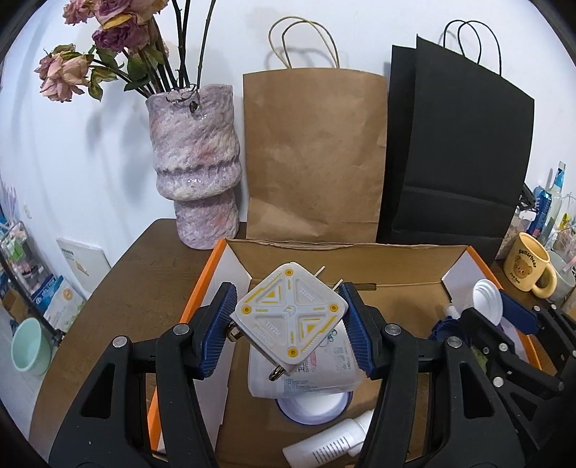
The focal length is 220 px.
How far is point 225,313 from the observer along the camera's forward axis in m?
0.093

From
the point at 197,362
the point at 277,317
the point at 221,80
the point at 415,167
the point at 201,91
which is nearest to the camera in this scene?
the point at 197,362

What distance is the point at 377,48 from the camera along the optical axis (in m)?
0.234

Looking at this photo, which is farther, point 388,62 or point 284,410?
point 388,62

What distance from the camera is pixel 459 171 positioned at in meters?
0.221

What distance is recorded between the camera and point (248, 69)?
0.278 meters

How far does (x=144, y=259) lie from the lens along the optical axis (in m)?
0.306

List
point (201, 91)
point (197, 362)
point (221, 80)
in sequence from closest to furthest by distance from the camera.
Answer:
1. point (197, 362)
2. point (201, 91)
3. point (221, 80)

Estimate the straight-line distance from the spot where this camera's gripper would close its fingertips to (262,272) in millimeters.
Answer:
141

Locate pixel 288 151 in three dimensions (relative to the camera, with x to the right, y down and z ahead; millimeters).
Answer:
(3, -105, 289)

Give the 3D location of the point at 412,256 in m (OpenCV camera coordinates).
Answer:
(0.155, 0.034, 0.241)

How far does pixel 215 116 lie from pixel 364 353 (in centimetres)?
27.2

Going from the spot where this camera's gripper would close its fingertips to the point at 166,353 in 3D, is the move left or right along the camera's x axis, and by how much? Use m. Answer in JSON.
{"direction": "left", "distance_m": 0.040}

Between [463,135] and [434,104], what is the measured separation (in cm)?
5.9

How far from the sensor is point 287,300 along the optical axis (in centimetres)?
9.4

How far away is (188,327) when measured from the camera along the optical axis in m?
0.074

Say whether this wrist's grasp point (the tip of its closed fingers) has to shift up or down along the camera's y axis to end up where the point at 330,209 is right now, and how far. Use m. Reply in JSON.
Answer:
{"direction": "up", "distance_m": 0.061}

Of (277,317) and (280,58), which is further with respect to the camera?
(280,58)

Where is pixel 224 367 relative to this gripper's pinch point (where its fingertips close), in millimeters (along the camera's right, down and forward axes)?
(-56, 90, 36)

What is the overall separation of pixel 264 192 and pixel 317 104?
15.2 centimetres

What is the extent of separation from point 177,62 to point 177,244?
1.056ft

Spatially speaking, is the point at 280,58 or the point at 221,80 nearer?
the point at 280,58

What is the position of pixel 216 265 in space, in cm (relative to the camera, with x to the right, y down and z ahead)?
(-6.9, 3.7, 20.9)

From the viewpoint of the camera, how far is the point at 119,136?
34.7cm

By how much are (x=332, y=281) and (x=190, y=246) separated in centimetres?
22.4

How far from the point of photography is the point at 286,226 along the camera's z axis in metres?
0.333

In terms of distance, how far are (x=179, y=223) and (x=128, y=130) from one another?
25.2cm
